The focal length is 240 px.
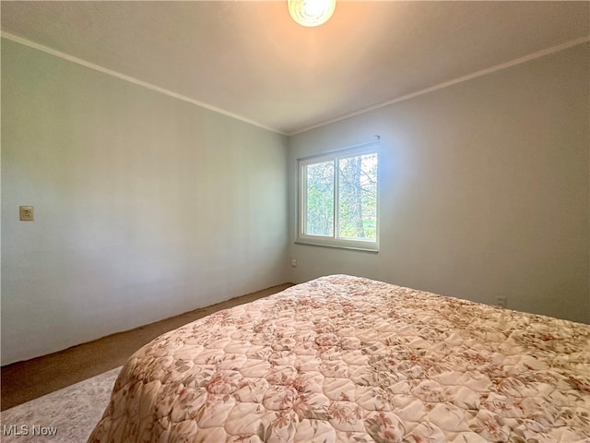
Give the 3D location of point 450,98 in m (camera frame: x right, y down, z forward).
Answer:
(1.50, -1.19, 2.29)

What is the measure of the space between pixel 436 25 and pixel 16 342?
3751mm

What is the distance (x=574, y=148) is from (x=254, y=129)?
3.17 m

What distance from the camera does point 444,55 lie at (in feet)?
6.26

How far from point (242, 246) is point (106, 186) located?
1618 millimetres

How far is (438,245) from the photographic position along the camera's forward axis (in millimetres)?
2383

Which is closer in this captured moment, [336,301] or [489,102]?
[336,301]

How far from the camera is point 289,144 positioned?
3.77 metres

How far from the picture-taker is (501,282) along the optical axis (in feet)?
6.75

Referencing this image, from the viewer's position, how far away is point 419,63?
6.57ft

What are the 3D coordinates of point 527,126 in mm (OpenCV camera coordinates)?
(1899, -771, 1928)

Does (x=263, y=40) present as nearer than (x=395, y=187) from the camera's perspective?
Yes

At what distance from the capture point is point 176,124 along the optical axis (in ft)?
8.38

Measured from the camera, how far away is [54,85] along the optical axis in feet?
6.17

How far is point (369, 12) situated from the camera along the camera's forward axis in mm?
1496

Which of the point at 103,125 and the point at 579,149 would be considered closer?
the point at 579,149

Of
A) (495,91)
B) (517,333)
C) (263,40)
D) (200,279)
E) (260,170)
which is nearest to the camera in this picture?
(517,333)

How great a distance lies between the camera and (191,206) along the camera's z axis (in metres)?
2.70

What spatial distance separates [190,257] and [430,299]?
240 cm

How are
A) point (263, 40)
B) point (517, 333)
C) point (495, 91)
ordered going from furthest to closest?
1. point (495, 91)
2. point (263, 40)
3. point (517, 333)

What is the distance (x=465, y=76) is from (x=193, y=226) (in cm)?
313

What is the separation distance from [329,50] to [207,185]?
6.18ft

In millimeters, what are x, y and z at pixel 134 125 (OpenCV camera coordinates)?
(-1555, -922, 2283)
